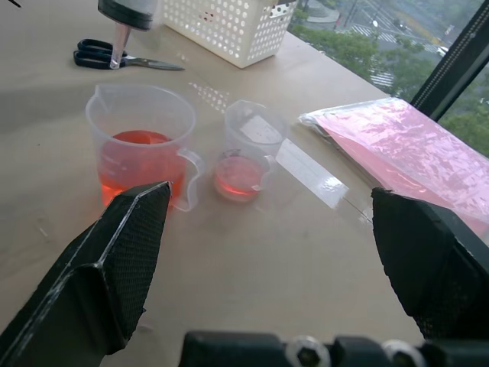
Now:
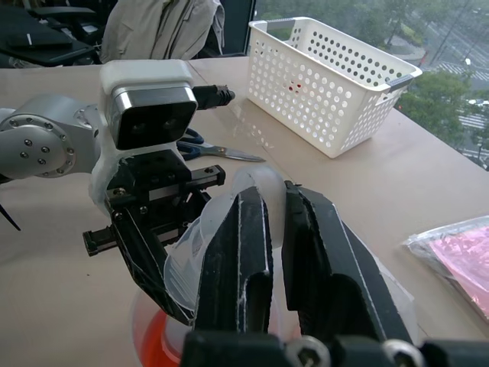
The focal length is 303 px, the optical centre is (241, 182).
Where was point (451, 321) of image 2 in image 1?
[326, 163]
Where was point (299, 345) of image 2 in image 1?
on the gripper
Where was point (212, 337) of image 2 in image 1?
on the gripper
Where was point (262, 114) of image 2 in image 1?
[184, 40]
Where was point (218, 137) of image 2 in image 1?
[143, 52]
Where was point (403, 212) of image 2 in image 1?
[298, 104]
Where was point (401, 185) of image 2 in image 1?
[299, 88]
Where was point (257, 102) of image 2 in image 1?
[179, 31]
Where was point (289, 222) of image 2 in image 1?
on the gripper
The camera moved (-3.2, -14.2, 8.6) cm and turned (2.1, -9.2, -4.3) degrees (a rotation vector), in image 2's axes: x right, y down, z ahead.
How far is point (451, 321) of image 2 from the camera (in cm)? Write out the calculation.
Match in image 1: (326, 163)
Lens distortion: small
Without the rotation = (326, 163) rotated by (-2.1, 9.2, 4.3) degrees = (382, 182)
Parallax in y = 182 - 321 = -139 px
Pixels from centre = 182 - 182 = 0 px
Depth = (focal length * move down - pixels from centre * move ahead) / parallax = (303 * (-14.2) - 0 * 8.6) / (-139) = (-4302.6 - 0) / (-139) = -4302.6 / (-139) = 31.0 cm
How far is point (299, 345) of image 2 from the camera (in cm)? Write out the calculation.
Match in image 1: it moves with the camera, so can't triangulate
Depth by eye ≈ 5.2 cm
